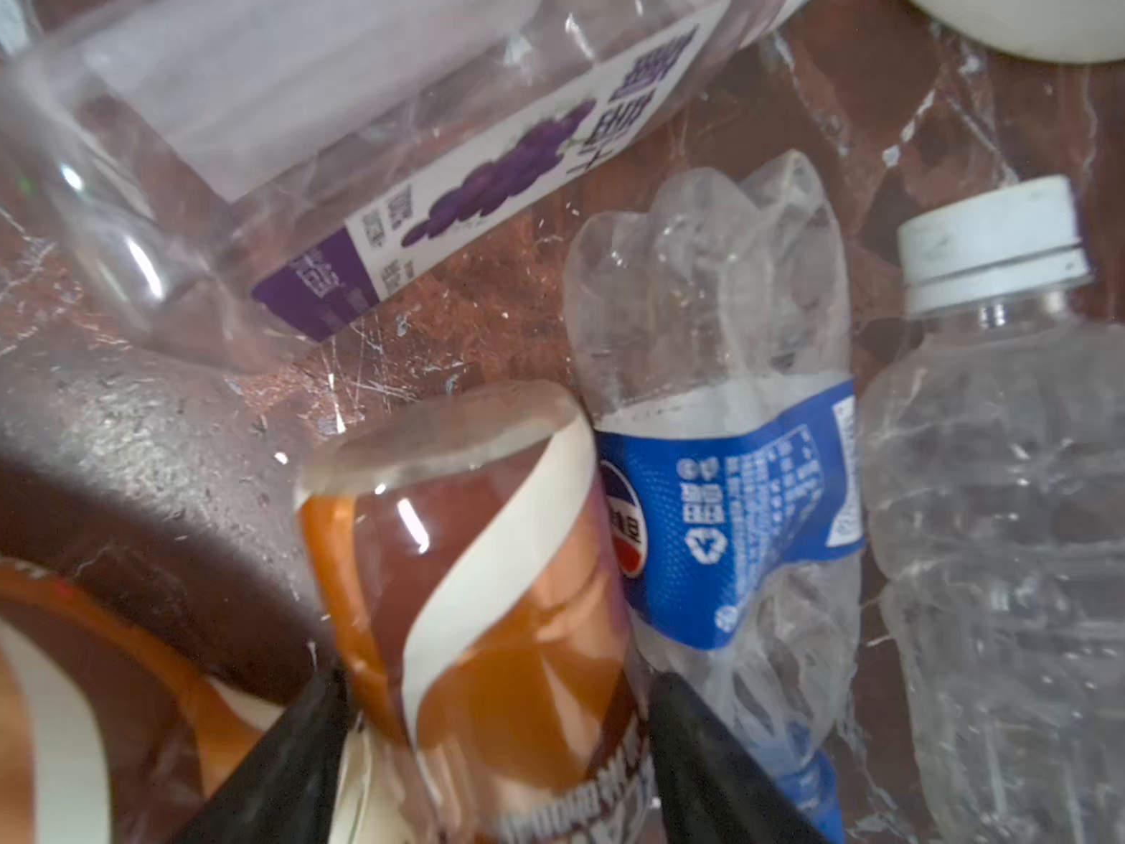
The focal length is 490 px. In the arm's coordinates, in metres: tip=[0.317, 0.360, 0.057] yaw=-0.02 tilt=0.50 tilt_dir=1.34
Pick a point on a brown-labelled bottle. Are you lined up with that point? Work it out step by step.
Brown-labelled bottle: at (475, 616)
Going straight down, the gripper lands at: (485, 694)
Offset right in the picture ≈ -0.003 m
Offset up in the picture ≈ 0.022 m
Picture right, in the arm's axes = (cos(yaw), sin(yaw)) = (cos(-0.02), sin(-0.02)) = (1.000, -0.020)
Picture up, in the arm's axes = (-sin(yaw), cos(yaw)) = (0.020, 1.000)
Move = offset right × picture right + offset up × picture up = -0.003 × (1.000, -0.020) + 0.022 × (0.020, 1.000) = (-0.003, 0.022) m
Goal = tip + move = (0.317, 0.360) + (-0.003, 0.022) = (0.314, 0.382) m
Distance to move = √((-0.003)² + 0.022²) = 0.022 m
Lined up (within 0.02 m)? 0.022 ≥ 0.02, so no
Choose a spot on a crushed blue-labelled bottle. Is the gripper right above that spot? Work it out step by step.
Crushed blue-labelled bottle: at (714, 505)
Going straight down, the gripper lands at: (485, 694)
Offset right in the picture ≈ 0.044 m
Offset up in the picture ≈ 0.034 m
Picture right, in the arm's axes = (cos(yaw), sin(yaw)) = (cos(-0.02), sin(-0.02)) = (1.000, -0.020)
Picture up, in the arm's axes = (-sin(yaw), cos(yaw)) = (0.020, 1.000)
Move = offset right × picture right + offset up × picture up = 0.044 × (1.000, -0.020) + 0.034 × (0.020, 1.000) = (0.045, 0.033) m
Goal = tip + move = (0.317, 0.360) + (0.045, 0.033) = (0.362, 0.393) m
Distance to move = √(0.045² + 0.033²) = 0.056 m
Lined up (within 0.02 m)? 0.056 ≥ 0.02, so no
